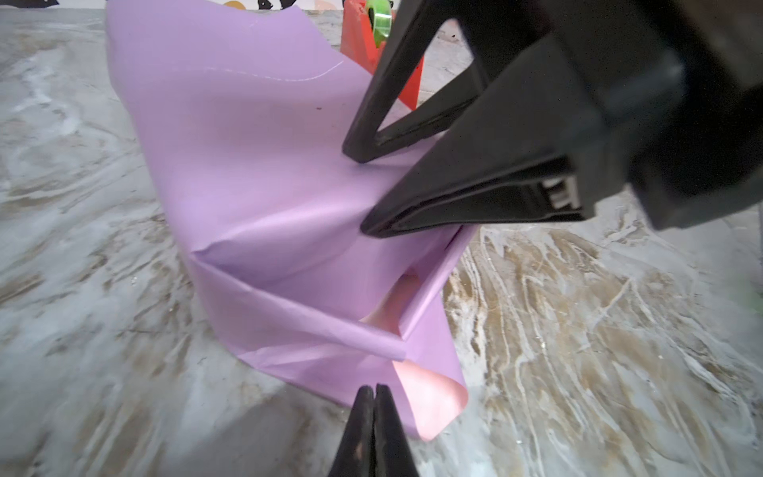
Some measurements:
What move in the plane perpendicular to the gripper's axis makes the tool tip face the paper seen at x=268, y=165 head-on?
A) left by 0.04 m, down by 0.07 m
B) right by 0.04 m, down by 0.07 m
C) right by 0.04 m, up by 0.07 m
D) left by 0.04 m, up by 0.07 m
D) left by 0.04 m, up by 0.07 m
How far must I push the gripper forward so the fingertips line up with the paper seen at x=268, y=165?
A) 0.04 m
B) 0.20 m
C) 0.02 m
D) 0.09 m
A) 0.04 m
